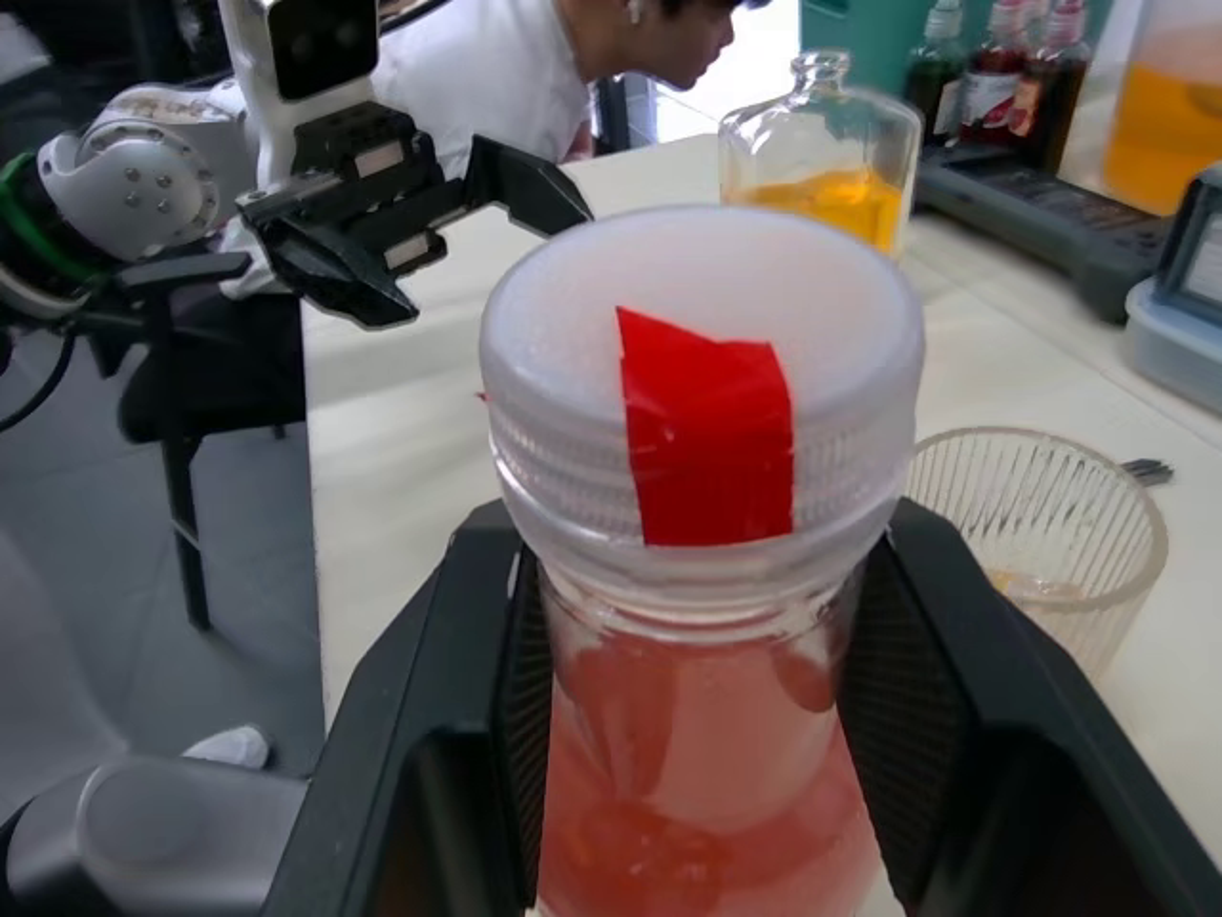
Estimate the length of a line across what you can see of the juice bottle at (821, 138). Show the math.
Physical span ≈ 9.6 cm
Edge pixels: (735, 111), (916, 168)
Span in pixels = √((916 - 735)² + (168 - 111)²) = 190 px
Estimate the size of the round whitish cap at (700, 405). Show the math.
Physical span ≈ 3.5 cm
Edge pixels: (489, 405), (913, 405)
Span in pixels = 913 - 489 = 424 px
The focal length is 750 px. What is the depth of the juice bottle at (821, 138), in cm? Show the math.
Depth = focal length · physical span / span in pixels = 750 · 9.6 / 190 = 37.9 cm
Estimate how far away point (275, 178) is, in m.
0.262
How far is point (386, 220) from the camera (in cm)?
27.2
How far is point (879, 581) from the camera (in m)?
0.072
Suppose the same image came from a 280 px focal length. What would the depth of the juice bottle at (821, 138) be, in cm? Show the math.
Depth = focal length · physical span / span in pixels = 280 · 9.6 / 190 = 14.1 cm
